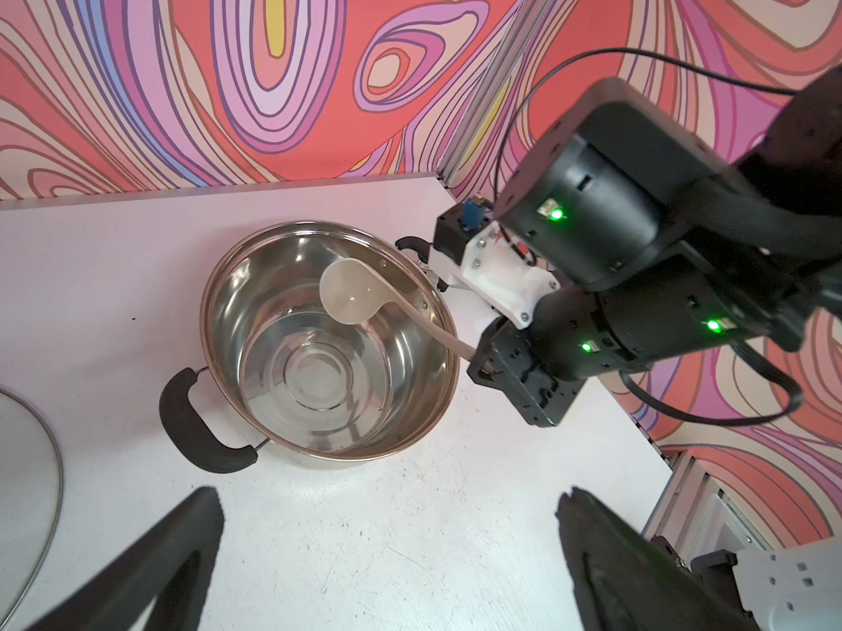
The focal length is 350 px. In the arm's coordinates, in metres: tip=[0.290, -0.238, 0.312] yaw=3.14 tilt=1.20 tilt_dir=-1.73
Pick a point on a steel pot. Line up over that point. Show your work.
Steel pot: at (234, 305)
Where the gripper would land: (263, 592)
Offset right in the picture ~ -0.086 m
Offset up in the picture ~ 0.217 m
Picture right, in the arm's axes = (cos(yaw), sin(yaw)) = (cos(3.14), sin(3.14)) = (-1.000, 0.002)
Picture up, in the arm's axes = (-sin(yaw), cos(yaw)) = (-0.002, -1.000)
Move = offset right * picture right + offset up * picture up = -0.086 * (-1.000, 0.002) + 0.217 * (-0.002, -1.000) = (0.086, -0.217) m
Target = tip + move = (0.290, -0.238) + (0.086, -0.217) = (0.376, -0.455) m
Distance to move = sqrt(0.086**2 + (-0.217)**2) = 0.233 m
Already lined up (within 0.02 m)? 0.233 >= 0.02, so no
